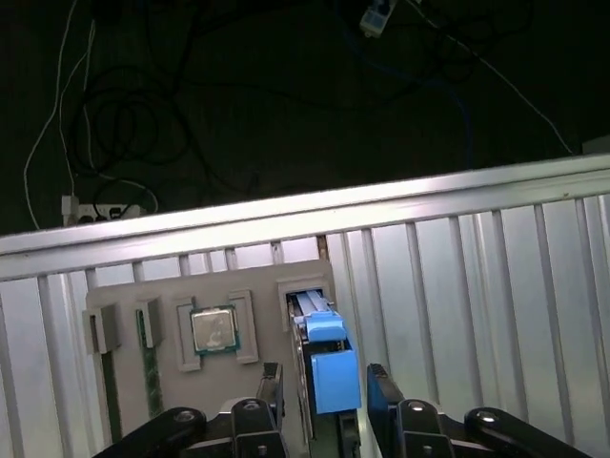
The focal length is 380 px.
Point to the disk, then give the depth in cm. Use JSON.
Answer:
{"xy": [329, 367], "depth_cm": 16.9}

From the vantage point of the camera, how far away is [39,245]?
1.034ft

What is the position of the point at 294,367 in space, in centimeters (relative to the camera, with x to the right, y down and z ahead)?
(-0.9, 11.2, 31.4)

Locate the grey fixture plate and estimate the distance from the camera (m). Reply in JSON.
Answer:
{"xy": [257, 286], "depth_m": 0.319}

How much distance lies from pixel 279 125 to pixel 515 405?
984 millimetres

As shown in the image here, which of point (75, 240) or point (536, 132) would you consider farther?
point (536, 132)

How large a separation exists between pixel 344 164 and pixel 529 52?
706 mm

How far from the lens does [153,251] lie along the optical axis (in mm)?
322

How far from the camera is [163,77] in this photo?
1.137 metres

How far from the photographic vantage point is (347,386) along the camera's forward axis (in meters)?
0.169

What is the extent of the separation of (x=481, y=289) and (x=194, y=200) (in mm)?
951

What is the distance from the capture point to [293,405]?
0.316 metres

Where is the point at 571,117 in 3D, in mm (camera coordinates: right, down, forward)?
(865, -377, 1210)

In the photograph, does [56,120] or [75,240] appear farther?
[56,120]

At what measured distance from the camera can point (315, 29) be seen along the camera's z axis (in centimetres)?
115.3

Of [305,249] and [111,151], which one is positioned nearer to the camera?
[305,249]

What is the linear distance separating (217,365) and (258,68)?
3.400 ft

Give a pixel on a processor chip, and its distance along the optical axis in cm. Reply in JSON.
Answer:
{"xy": [213, 329], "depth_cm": 30.4}

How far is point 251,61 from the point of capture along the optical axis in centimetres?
114.5

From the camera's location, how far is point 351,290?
331 millimetres
